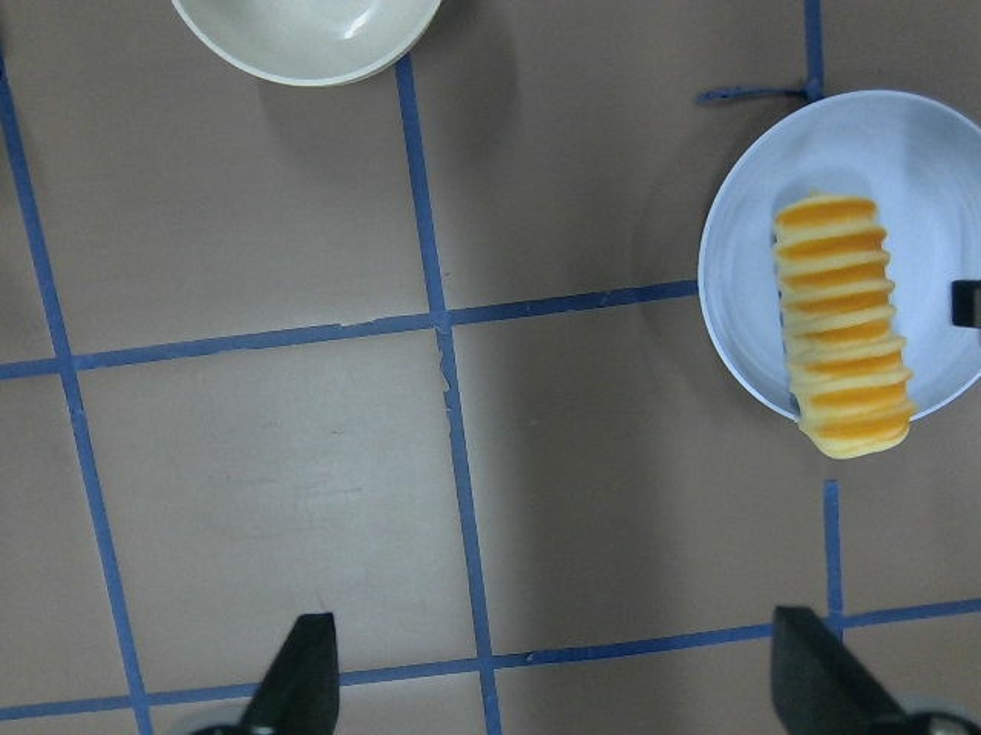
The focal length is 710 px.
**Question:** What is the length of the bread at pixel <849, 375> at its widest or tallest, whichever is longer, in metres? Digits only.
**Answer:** 0.156

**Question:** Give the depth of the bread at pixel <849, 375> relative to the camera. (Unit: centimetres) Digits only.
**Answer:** 40.7

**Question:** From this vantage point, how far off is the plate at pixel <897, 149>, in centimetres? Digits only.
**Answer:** 42.5

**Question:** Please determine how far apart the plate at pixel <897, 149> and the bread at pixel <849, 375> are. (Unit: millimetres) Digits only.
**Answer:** 142

